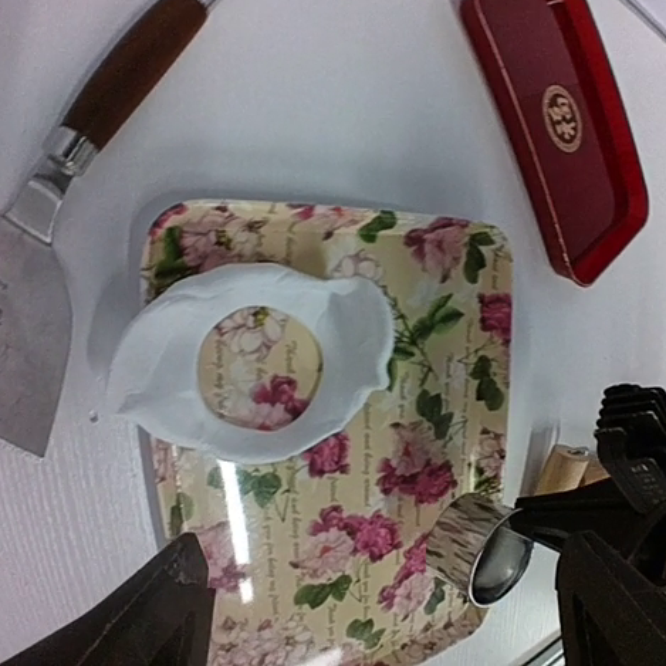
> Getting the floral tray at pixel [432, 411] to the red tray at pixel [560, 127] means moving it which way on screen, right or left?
right
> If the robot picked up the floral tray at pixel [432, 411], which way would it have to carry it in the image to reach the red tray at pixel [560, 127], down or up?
up
